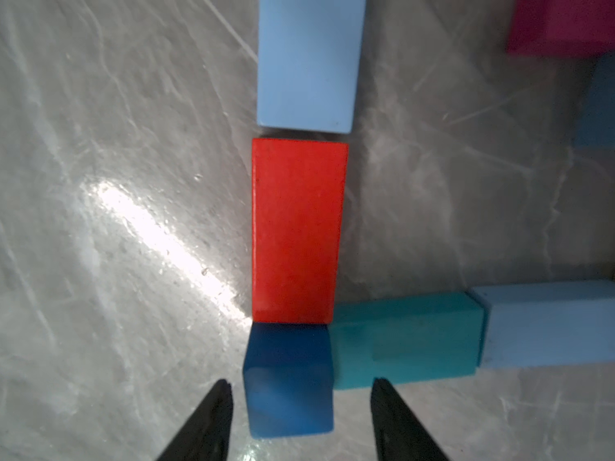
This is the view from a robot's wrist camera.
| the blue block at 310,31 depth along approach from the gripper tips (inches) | 1.1 |
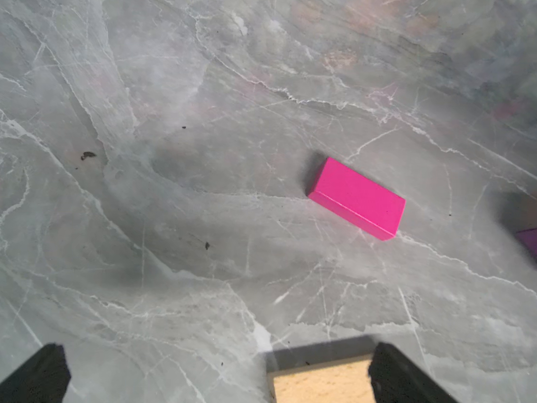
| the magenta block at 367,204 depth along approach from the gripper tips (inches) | 5.0 |
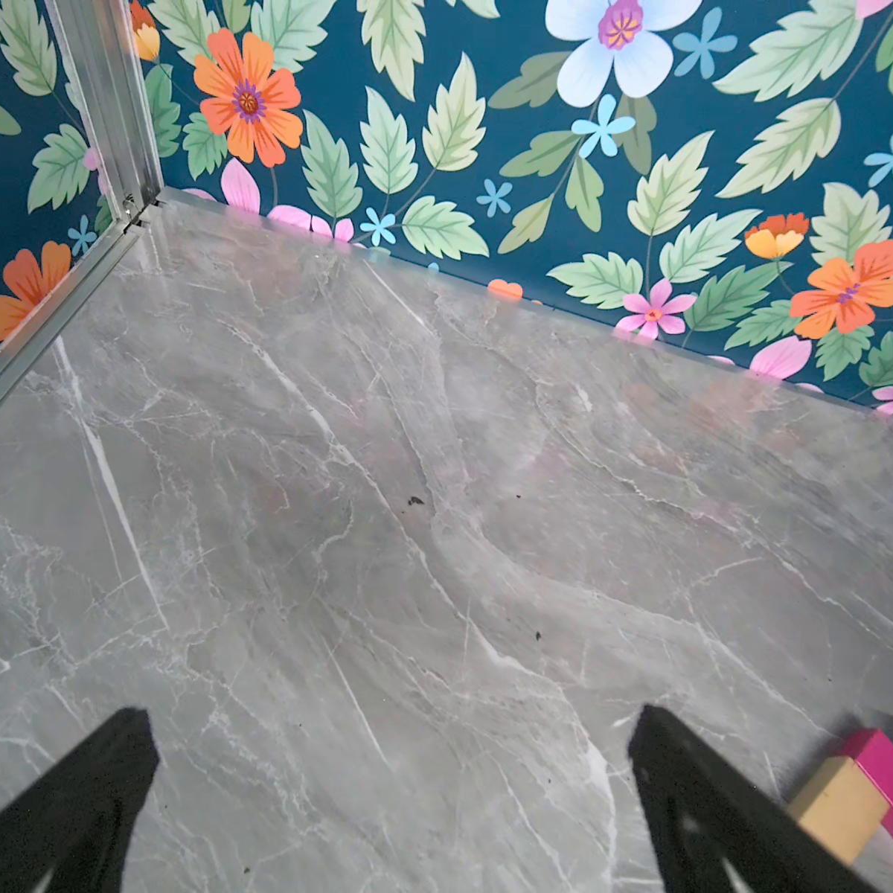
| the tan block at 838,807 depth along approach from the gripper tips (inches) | 3.4 |
